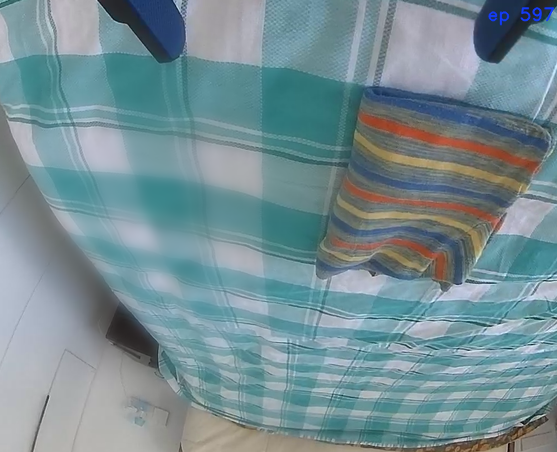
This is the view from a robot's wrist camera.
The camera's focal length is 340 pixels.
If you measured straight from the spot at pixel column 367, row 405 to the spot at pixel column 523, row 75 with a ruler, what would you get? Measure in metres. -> 1.268 meters.
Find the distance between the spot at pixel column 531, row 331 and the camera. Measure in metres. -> 0.568 meters.
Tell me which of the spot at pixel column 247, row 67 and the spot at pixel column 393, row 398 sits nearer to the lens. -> The spot at pixel column 247, row 67.
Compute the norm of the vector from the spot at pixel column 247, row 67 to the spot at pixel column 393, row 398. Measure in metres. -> 1.239 meters.
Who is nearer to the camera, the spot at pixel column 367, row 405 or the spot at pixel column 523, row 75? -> The spot at pixel column 523, row 75.
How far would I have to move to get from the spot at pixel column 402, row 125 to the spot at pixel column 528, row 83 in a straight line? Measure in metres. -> 0.117 meters.
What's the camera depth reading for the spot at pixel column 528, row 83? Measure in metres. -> 0.204 meters.
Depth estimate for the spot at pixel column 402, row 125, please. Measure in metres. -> 0.250 meters.
